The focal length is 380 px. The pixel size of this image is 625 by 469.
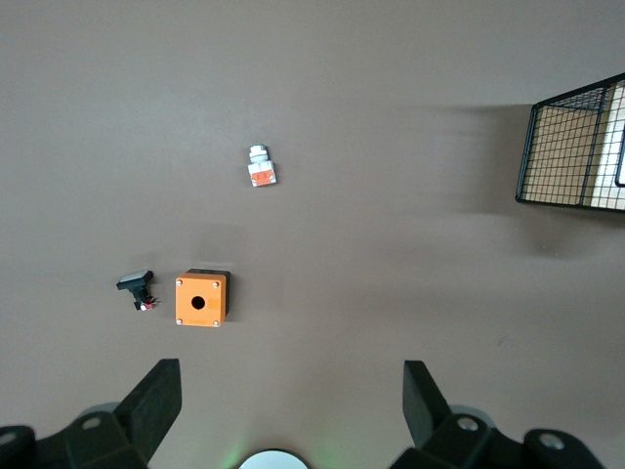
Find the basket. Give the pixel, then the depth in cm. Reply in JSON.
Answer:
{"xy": [576, 148], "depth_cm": 49.9}

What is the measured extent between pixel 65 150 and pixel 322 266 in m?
0.467

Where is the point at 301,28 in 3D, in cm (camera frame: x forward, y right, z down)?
(59.0, -2.2, -32.9)

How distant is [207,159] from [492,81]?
476 mm

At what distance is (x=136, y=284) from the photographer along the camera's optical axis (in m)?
0.623

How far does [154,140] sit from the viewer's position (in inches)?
24.28

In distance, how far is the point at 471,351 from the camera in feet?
2.196

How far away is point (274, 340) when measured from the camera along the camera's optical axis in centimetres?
66.9

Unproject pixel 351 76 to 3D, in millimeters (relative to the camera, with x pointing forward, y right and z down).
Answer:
(600, 56, -257)

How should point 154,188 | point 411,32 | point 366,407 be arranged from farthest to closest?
point 366,407
point 154,188
point 411,32

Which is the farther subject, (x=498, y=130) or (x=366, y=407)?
(x=366, y=407)

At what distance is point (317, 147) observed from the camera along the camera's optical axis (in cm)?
61.7

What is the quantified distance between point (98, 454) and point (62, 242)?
67.6 cm

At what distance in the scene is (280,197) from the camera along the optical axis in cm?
63.0

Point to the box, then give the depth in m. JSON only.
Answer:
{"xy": [201, 298], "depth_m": 0.601}

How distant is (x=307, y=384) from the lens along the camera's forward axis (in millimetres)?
681

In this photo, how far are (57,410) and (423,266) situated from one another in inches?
28.17

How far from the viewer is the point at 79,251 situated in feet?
2.119
